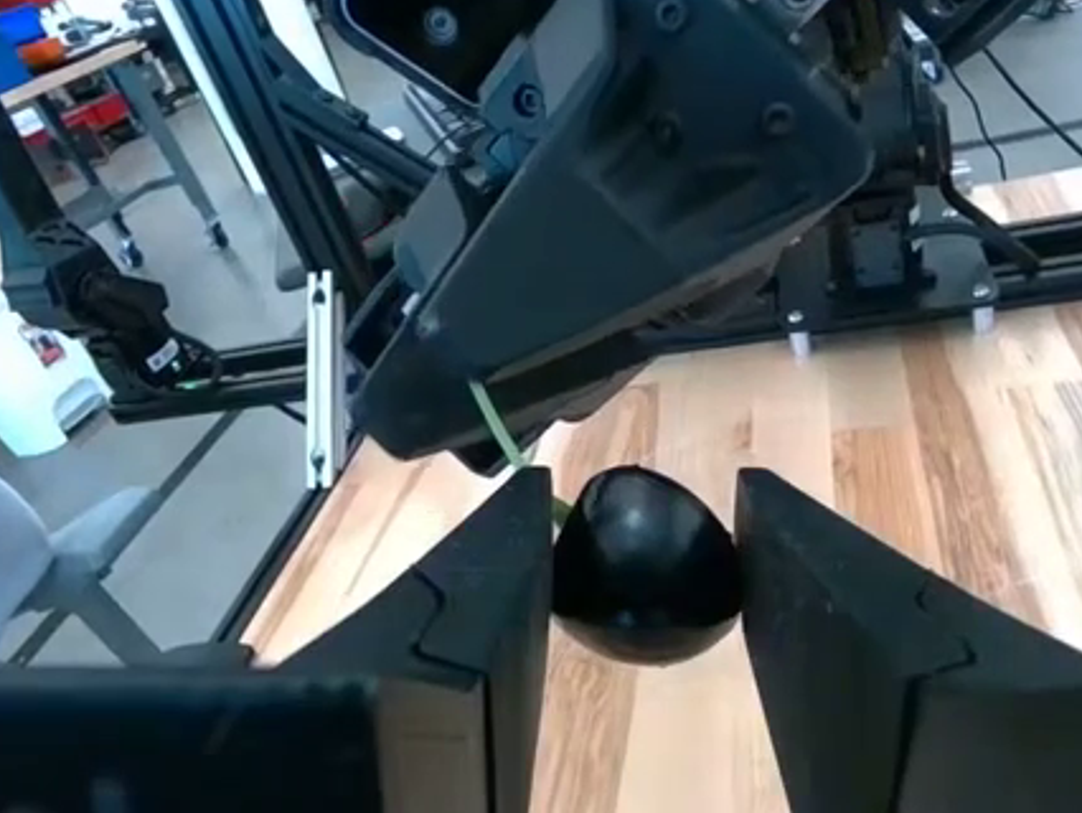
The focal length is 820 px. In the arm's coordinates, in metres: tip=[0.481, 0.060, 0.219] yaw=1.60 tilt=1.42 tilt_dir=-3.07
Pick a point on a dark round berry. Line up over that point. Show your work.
Dark round berry: at (643, 567)
Where the gripper would land: (649, 499)
Offset right in the image ≈ -0.002 m
Offset up in the image ≈ -0.014 m
Image right, in the arm's axes = (cos(yaw), sin(yaw)) = (cos(1.60), sin(1.60)) = (-0.029, 1.000)
Image up, in the arm's axes = (-sin(yaw), cos(yaw)) = (-1.000, -0.029)
Move = offset right × image right + offset up × image up = -0.002 × (-0.029, 1.000) + (-0.014) × (-1.000, -0.029) = (0.014, -0.002) m
New position = tip + move = (0.481, 0.060) + (0.014, -0.002) = (0.495, 0.058) m
Distance to move = √(0.014² + (-0.002)²) = 0.014 m
Lined up before moving (within 0.02 m)? 0.014 < 0.02, so yes
